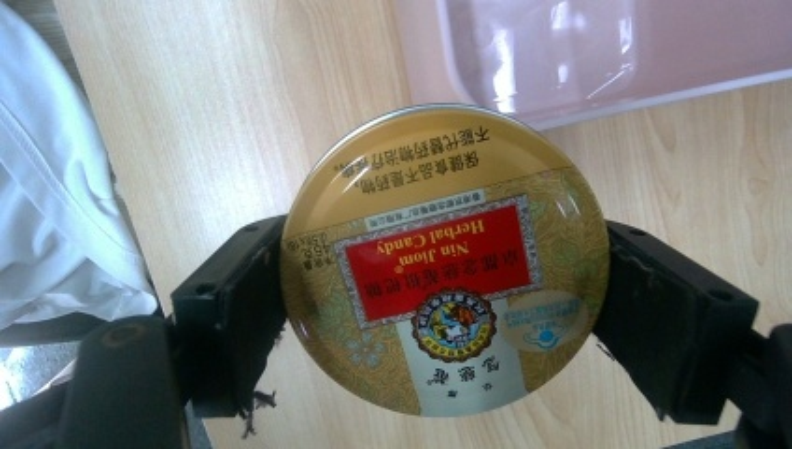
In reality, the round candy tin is 3 in wide.
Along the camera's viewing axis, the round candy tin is 3 in out.
